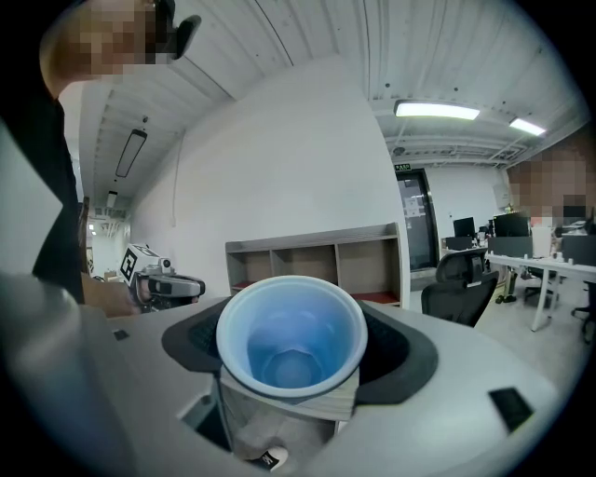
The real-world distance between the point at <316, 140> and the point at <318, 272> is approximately 77.0 centimeters.
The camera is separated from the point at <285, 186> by 80.3 centimeters.
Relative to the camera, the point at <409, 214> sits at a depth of 279.0 centimeters.
